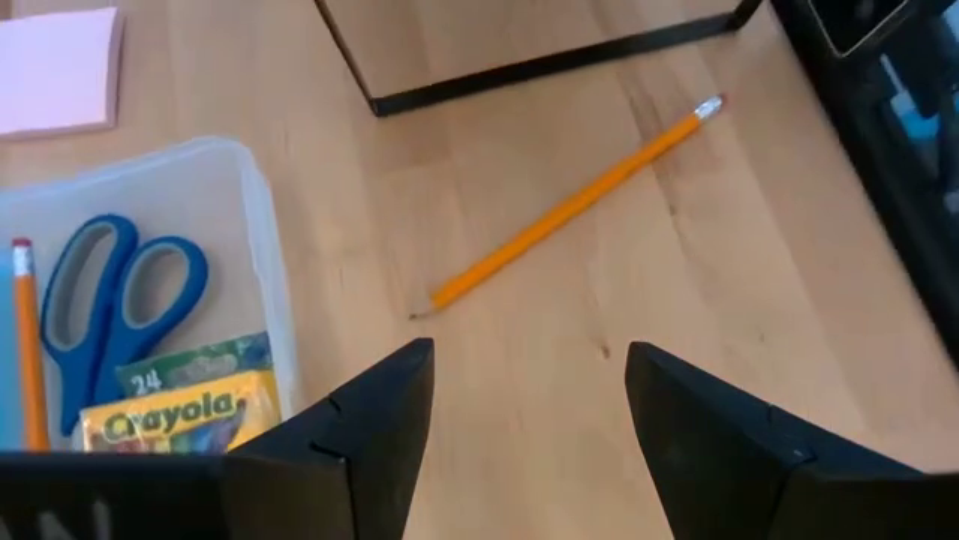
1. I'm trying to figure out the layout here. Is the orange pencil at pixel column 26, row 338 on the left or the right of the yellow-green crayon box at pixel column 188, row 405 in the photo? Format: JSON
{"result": "left"}
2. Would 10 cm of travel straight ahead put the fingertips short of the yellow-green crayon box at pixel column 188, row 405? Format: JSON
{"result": false}
